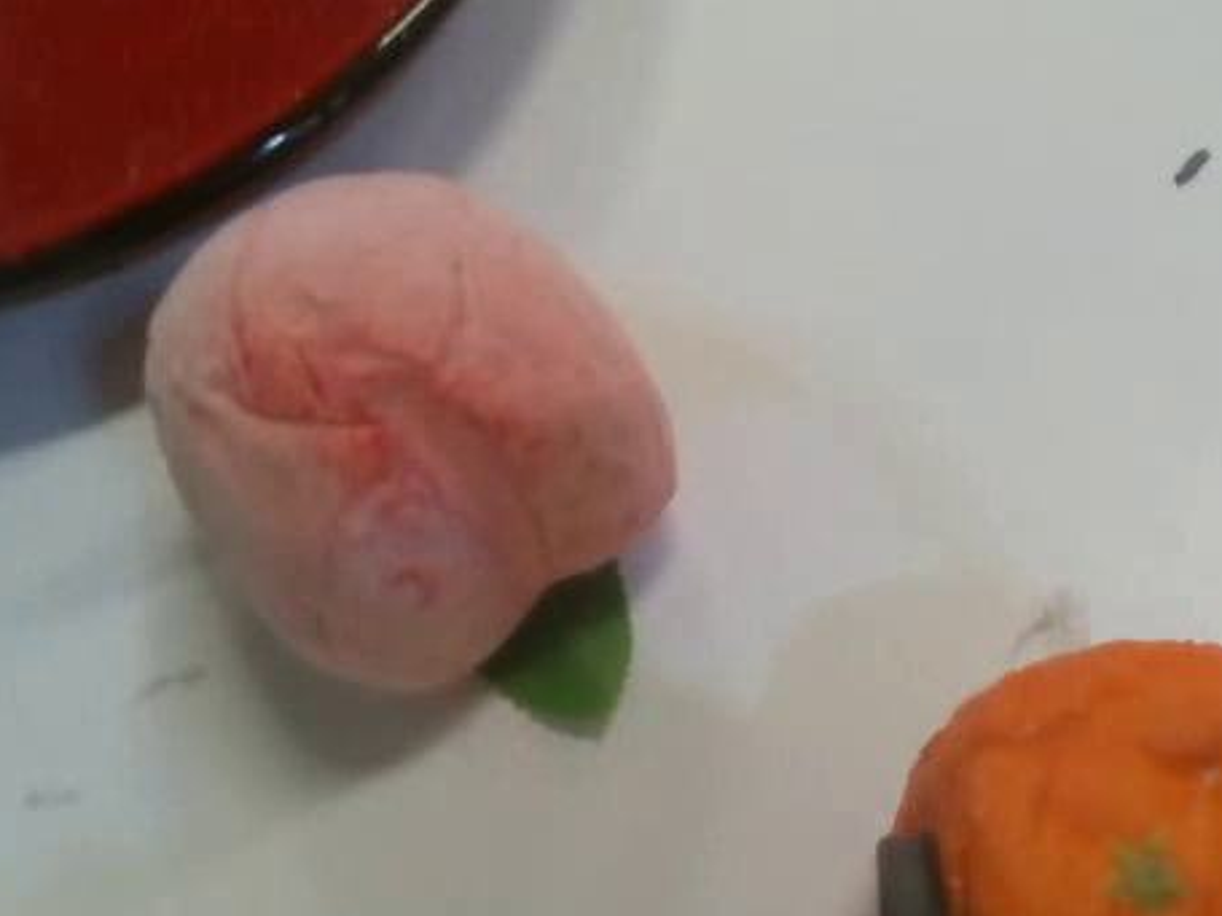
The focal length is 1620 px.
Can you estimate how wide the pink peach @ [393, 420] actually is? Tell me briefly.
2.4 inches
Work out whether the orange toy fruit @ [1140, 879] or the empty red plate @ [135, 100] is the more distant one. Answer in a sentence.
My answer is the empty red plate.
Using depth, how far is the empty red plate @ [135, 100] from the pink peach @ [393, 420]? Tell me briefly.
About 5.1 inches apart.
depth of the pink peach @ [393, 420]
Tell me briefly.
Looks like 8.2 inches.
